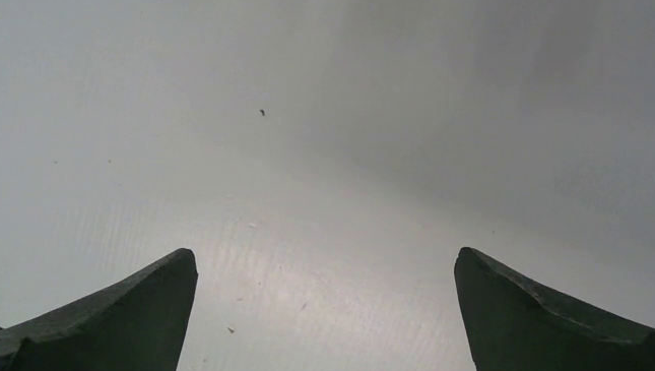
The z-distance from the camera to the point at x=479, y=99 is 200 millimeters.
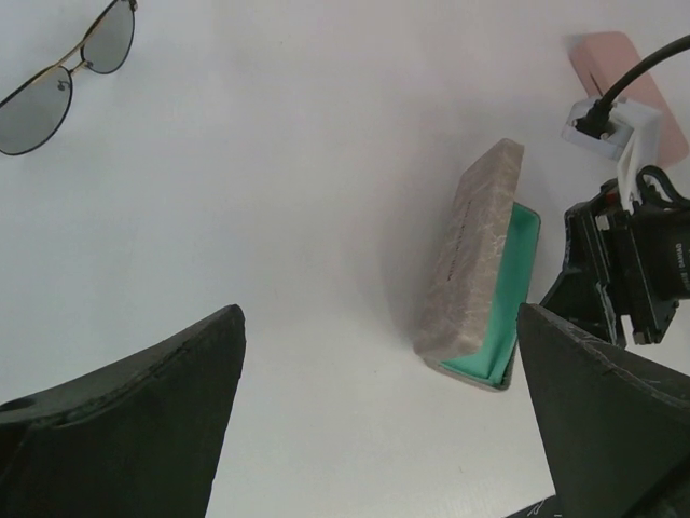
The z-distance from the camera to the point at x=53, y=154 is 327 millimeters.
